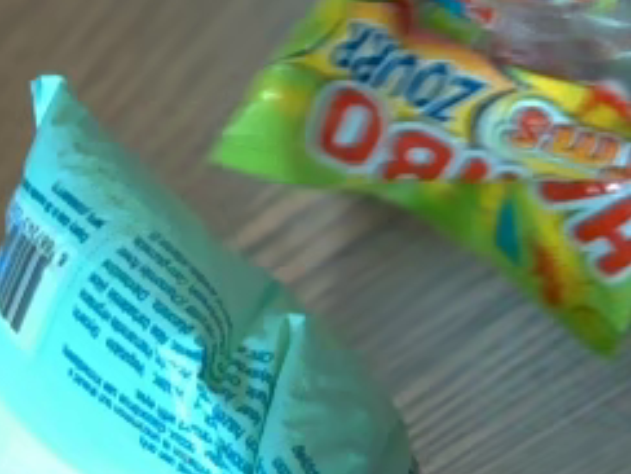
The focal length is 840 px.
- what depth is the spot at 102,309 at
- It's about 10.5 centimetres away.
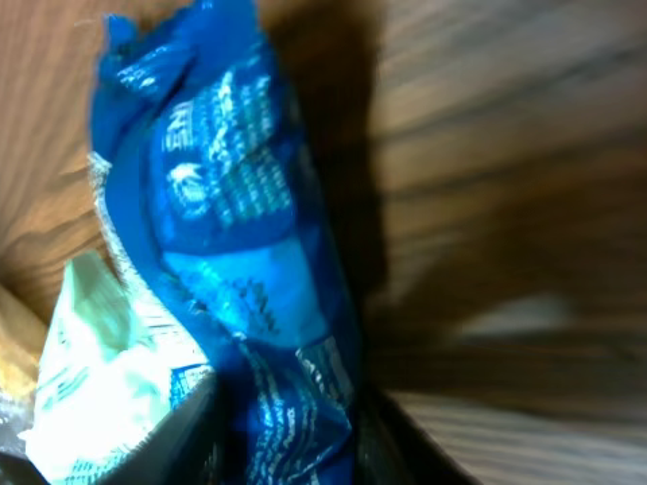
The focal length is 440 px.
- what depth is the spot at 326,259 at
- It's about 7.5 centimetres away.
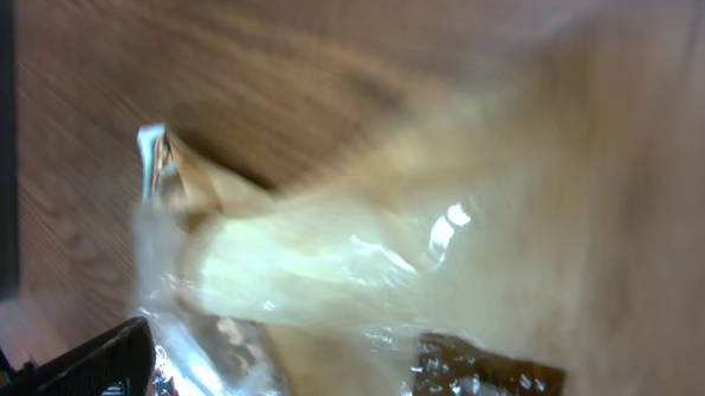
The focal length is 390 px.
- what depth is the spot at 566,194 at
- It's about 9.6 centimetres away.
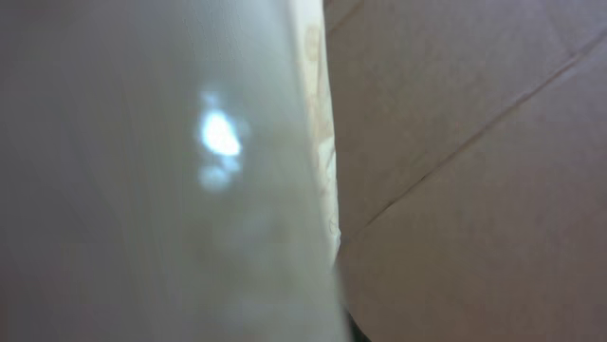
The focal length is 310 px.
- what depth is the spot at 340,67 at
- It's about 23.1 centimetres away.
